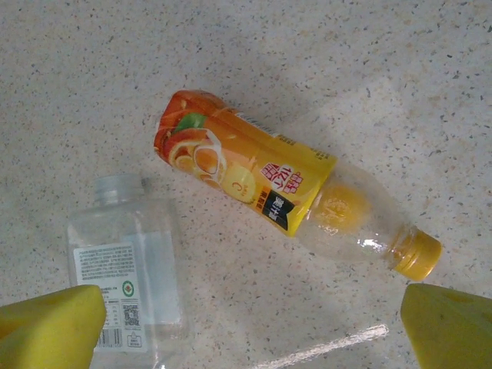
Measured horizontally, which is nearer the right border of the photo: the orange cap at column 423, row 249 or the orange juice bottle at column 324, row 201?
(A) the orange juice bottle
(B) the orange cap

B

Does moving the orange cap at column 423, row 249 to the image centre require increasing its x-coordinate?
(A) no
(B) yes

A

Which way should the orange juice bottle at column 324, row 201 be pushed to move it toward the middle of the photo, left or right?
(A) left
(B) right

A

